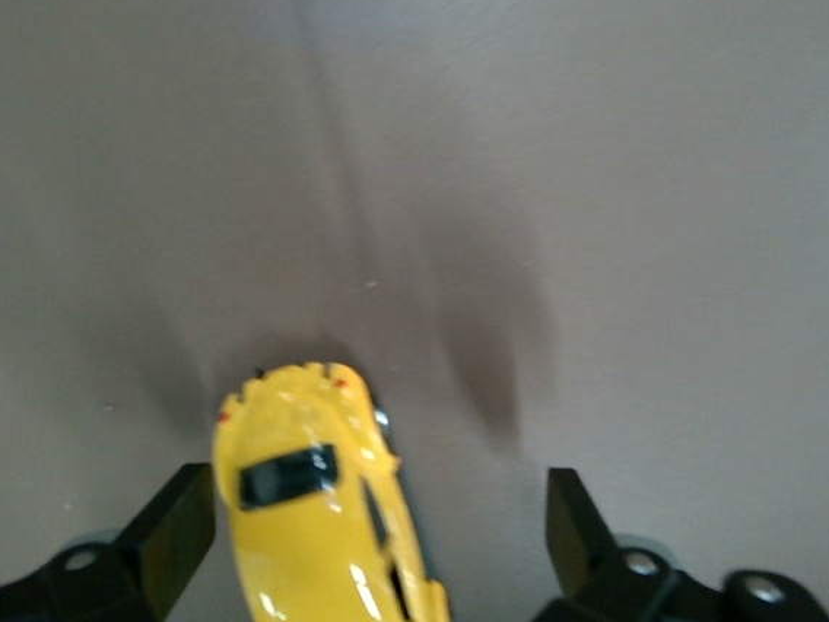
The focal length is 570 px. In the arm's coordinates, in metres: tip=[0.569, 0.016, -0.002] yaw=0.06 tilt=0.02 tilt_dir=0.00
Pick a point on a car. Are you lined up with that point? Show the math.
Car: pixel (318, 498)
Going straight down, the gripper lands at: (385, 479)
Error right in the image ≈ -0.014 m
Error up in the image ≈ 0.010 m, ignoring height (the point only appears below the landing spot because of the viewpoint)
Image right, in the arm's axes = (cos(yaw), sin(yaw)) = (cos(0.06), sin(0.06)) = (0.998, 0.060)
Image up, in the arm's axes = (-sin(yaw), cos(yaw)) = (-0.060, 0.998)
Move = error right · image right + error up · image up = -0.014 · (0.998, 0.060) + 0.010 · (-0.060, 0.998) = (-0.015, 0.009) m
Target = tip + move = (0.569, 0.016) + (-0.015, 0.009) = (0.554, 0.025) m
Distance to move = √((-0.015)² + 0.009²) = 0.017 m
Lined up (within 0.02 m)? 0.017 < 0.02, so yes
